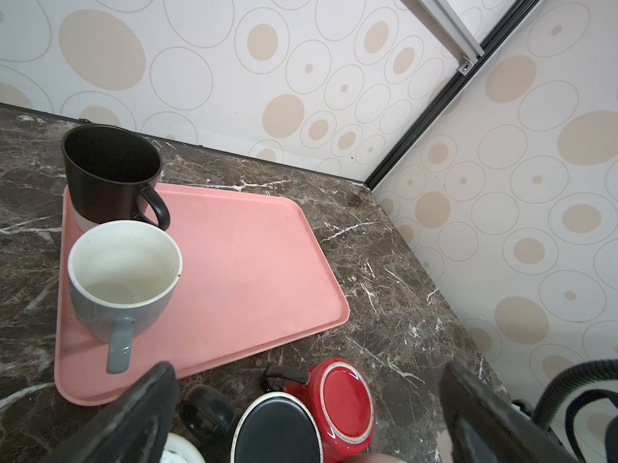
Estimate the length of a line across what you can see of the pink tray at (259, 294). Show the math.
Actual span ≈ 26.9 cm
Opposite edges: (190, 186), (203, 370)
Span in pixels = sqrt((203 - 190)^2 + (370 - 186)^2) = 184 px
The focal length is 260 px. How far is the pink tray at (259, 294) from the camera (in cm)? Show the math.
Depth = focal length * actual span / span in pixels = 260 * 26.9 / 184 = 38.0 cm
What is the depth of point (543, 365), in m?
0.607
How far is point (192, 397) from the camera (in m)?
0.217
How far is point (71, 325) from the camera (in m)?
0.254
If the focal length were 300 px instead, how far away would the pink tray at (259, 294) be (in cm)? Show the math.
Depth = focal length * actual span / span in pixels = 300 * 26.9 / 184 = 43.9 cm
